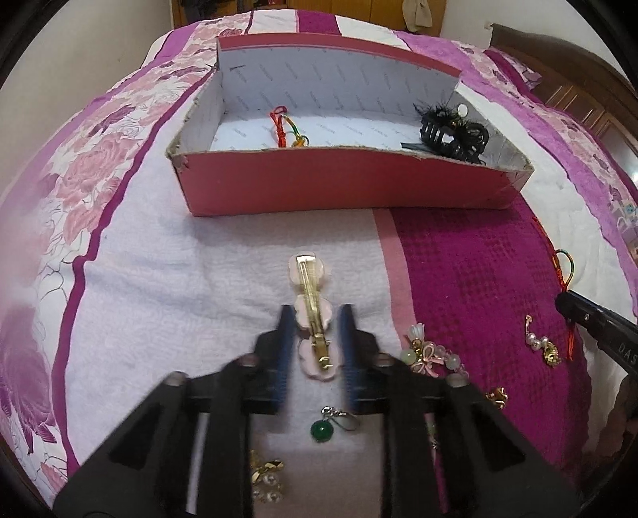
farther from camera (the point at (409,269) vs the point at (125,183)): the point at (125,183)
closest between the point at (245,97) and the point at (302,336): the point at (302,336)
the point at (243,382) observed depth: 7.0 cm
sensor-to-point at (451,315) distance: 11.4 cm
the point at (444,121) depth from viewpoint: 17.6 cm
